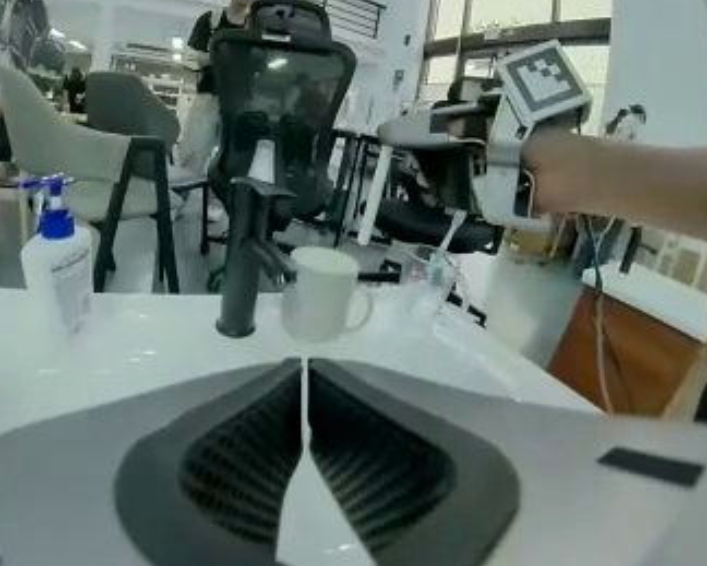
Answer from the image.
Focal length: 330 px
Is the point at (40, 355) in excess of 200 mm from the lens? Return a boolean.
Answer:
true
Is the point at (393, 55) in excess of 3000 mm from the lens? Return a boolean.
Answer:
true
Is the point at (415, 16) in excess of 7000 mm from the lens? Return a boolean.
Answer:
false
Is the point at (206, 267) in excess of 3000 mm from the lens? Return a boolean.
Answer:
false
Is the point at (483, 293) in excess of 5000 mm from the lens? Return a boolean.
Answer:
false
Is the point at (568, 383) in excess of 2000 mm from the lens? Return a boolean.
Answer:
false
